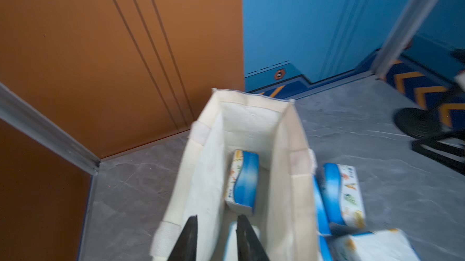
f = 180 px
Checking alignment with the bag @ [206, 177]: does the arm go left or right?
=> left
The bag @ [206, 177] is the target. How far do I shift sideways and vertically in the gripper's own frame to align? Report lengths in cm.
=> 2.6 left, 15.6 down
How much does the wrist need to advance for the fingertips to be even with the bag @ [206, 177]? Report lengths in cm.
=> 20.5
